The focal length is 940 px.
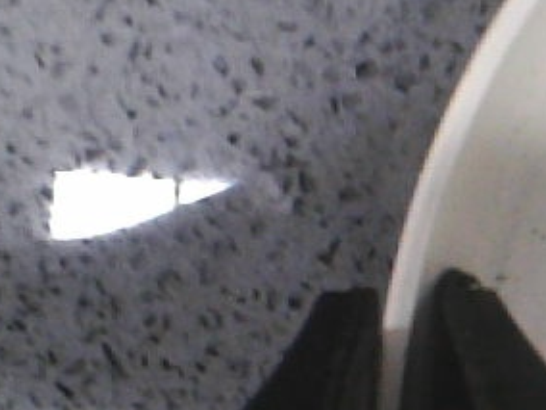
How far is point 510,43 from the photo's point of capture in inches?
4.54

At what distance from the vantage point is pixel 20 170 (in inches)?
5.46

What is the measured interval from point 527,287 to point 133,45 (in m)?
0.07

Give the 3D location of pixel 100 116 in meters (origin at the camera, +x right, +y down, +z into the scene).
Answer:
(-0.024, -0.012, 0.136)

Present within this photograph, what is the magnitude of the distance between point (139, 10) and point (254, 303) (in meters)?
0.04

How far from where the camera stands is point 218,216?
137 millimetres

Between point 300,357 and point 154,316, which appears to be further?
point 154,316

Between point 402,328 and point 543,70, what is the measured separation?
0.04 meters

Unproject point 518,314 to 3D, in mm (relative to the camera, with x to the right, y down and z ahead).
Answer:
(35, 16, 134)

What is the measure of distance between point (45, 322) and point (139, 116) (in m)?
0.03

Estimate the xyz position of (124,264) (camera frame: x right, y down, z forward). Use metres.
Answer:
(-0.021, 0.008, 0.140)

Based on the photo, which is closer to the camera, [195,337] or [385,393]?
[385,393]

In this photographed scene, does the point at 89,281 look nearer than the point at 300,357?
No

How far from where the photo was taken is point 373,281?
5.36 inches

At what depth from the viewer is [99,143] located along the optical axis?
0.449 ft

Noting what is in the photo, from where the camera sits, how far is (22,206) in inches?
5.50

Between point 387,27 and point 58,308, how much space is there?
0.202ft

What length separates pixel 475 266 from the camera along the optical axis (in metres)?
0.13

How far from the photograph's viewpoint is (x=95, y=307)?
0.14m

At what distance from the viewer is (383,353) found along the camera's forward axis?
0.382 feet
